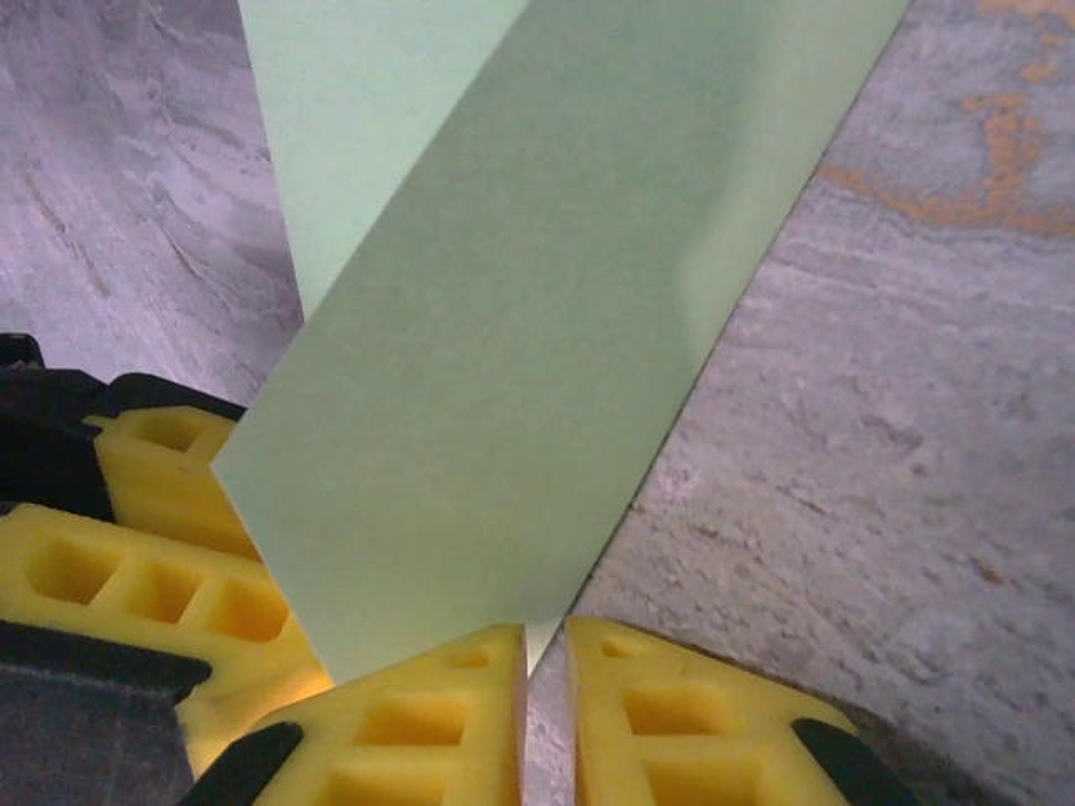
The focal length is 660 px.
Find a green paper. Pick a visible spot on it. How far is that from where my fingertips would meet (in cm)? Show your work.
Where the fingertips would meet: at (547, 652), depth ≈ 9.3 cm
Green paper: at (439, 460), depth ≈ 7.3 cm
Ahead = object depth - fingertip depth = 7.3 - 9.3 = -2.0 cm
Right of the fingertips ≈ -1.2 cm
Down from the fingertips ≈ -2.9 cm
Straight-line distance = √(ahead² + right² + down²) = √((-2.0)² + (-1.2)² + (-2.9)²) = 3.7 cm
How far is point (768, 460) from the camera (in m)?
0.073
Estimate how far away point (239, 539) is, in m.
0.116
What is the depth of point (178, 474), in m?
0.111
